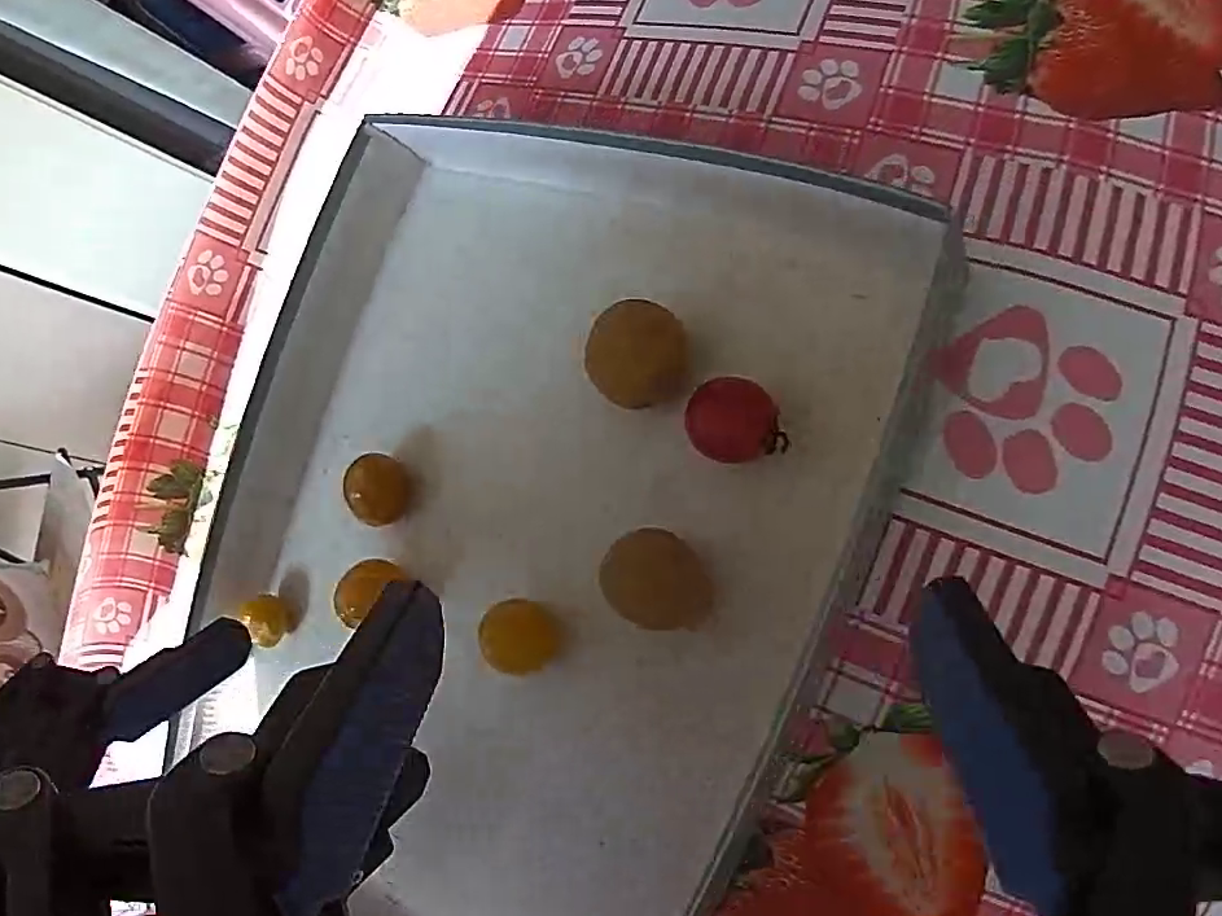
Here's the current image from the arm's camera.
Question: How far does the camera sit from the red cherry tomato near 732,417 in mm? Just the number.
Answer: 192

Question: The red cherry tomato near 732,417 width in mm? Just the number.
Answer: 23

